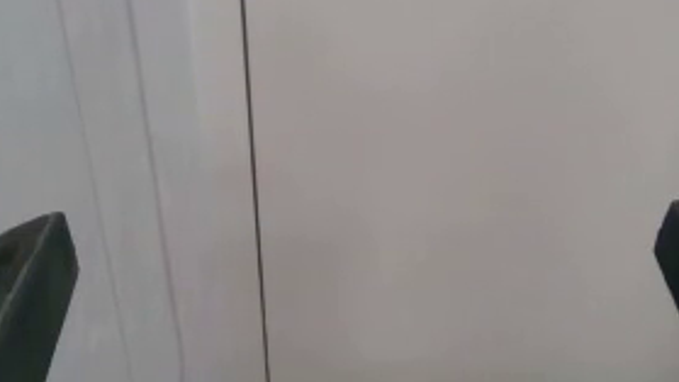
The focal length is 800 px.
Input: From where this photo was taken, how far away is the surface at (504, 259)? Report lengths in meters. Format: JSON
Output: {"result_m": 0.577}
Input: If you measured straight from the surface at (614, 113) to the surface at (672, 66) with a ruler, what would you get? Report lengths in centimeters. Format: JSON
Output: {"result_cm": 4.3}
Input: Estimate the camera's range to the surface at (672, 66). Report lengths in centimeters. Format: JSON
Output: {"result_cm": 50.9}
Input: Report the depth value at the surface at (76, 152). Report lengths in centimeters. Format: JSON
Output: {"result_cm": 30.4}
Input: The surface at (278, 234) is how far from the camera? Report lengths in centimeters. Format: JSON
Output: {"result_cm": 56.7}
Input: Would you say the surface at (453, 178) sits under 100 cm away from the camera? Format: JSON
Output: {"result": true}
